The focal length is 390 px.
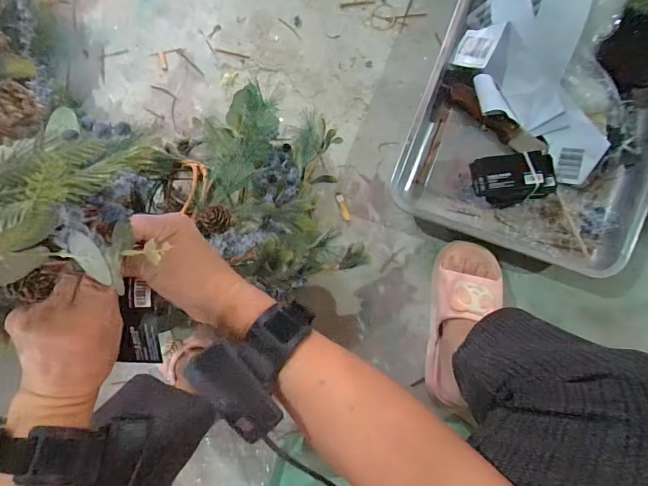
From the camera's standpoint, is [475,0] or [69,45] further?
[69,45]

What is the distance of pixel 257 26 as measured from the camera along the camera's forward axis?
705mm

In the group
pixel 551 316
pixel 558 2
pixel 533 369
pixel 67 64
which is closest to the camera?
pixel 533 369

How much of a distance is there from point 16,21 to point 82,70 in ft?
0.382

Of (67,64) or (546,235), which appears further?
(67,64)

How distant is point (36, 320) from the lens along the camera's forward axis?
254mm

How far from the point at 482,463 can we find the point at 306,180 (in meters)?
0.396

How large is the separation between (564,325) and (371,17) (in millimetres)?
604

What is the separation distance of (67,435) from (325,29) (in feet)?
2.221

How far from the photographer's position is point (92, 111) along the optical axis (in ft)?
2.441

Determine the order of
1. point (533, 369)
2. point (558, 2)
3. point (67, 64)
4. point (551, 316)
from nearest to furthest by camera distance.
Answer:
point (533, 369), point (558, 2), point (551, 316), point (67, 64)

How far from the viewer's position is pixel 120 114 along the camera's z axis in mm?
744

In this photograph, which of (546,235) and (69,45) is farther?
(69,45)

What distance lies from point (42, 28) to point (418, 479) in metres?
0.975

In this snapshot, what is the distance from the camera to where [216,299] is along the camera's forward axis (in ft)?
0.971

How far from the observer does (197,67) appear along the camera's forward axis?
2.344 feet

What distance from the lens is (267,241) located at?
44.2 cm

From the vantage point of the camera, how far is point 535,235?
0.610 m

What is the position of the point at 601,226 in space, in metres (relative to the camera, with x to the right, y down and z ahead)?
(0.435, -0.025, 0.613)

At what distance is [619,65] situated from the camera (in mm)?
583

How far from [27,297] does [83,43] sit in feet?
2.314

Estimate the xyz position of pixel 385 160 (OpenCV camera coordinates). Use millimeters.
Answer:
(104, -138, 654)

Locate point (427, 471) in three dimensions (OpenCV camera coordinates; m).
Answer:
(0.062, 0.137, 0.235)
